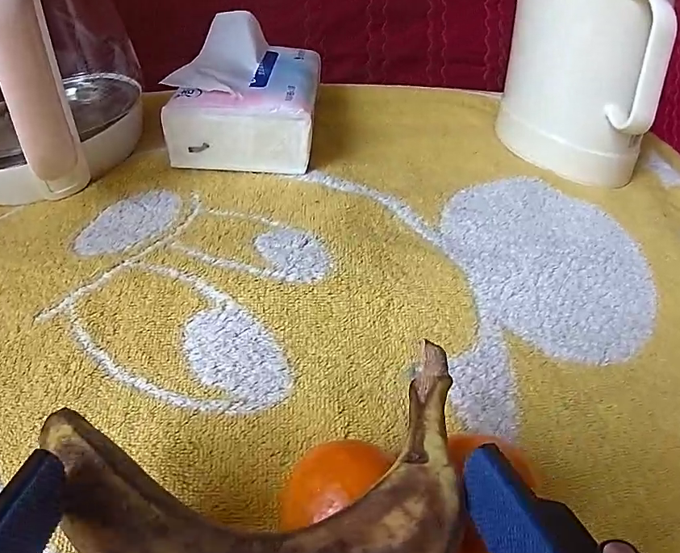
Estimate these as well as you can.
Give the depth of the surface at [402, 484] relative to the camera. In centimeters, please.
11 cm
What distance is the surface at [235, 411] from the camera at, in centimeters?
18 cm
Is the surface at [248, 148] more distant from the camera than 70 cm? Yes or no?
No
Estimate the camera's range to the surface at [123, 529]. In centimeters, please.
9 cm
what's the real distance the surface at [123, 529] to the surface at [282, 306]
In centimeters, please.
13 cm
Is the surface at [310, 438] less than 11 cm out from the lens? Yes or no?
No
